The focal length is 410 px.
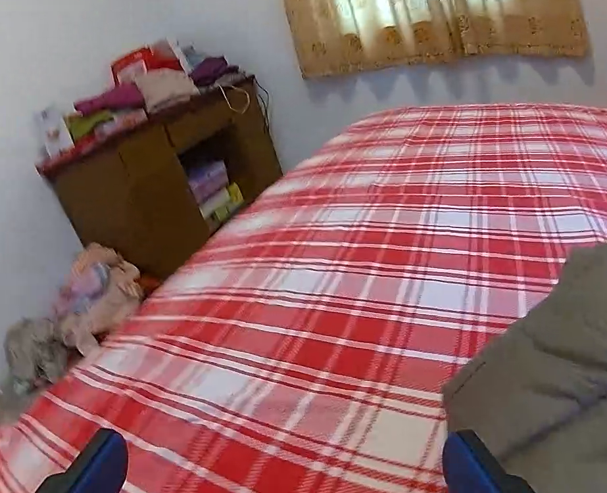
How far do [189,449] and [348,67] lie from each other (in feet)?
6.678

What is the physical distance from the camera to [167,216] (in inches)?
65.54

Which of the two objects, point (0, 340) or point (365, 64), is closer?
point (0, 340)

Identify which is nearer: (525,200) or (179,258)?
(525,200)

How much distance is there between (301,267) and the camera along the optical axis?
0.491m

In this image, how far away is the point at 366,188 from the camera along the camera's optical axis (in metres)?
0.666

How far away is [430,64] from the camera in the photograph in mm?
1844

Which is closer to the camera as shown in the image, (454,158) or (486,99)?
(454,158)

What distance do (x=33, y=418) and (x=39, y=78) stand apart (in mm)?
1938

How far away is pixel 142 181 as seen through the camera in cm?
154.9

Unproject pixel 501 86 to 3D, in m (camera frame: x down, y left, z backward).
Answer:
(-0.828, -0.968, -1.740)

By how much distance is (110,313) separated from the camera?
5.023ft

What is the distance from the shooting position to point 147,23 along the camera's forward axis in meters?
2.194

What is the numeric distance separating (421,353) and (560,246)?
0.747 ft

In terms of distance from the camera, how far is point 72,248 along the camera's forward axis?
1.806 meters

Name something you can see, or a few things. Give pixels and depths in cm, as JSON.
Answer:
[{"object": "red plaid bed", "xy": [313, 324], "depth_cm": 39.4}, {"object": "brown wooden desk", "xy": [147, 179], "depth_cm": 156.8}]

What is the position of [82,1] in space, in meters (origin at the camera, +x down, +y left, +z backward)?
(-1.490, 1.212, -1.789)

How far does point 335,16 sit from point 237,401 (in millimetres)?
2030
